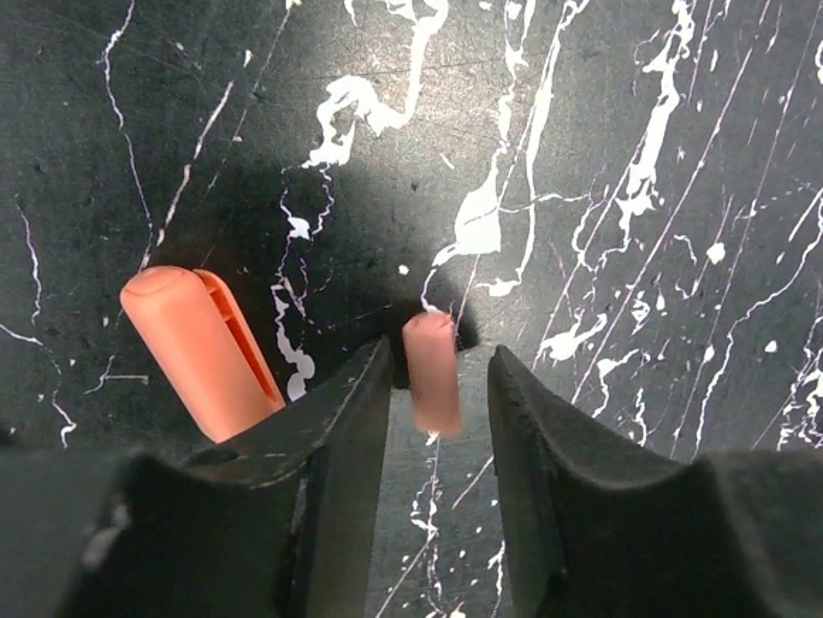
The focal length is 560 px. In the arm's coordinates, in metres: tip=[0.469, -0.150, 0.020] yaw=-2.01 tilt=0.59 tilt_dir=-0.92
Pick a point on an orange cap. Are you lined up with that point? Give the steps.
Orange cap: pixel (184, 312)
Going straight down, the gripper lands at: (436, 352)
Error right in the picture ~ -0.057 m
Error up in the picture ~ 0.025 m
Picture right, in the arm's axes = (cos(yaw), sin(yaw)) = (cos(-2.01), sin(-2.01)) = (-0.425, -0.905)
Picture up, in the arm's axes = (-sin(yaw), cos(yaw)) = (0.905, -0.425)
Move = error right * picture right + error up * picture up = -0.057 * (-0.425, -0.905) + 0.025 * (0.905, -0.425) = (0.047, 0.041) m
Target = tip + move = (0.469, -0.150) + (0.047, 0.041) = (0.516, -0.109) m
Distance to move = sqrt(0.047**2 + 0.041**2) = 0.062 m
Lined up (within 0.02 m)? 0.062 >= 0.02, so no
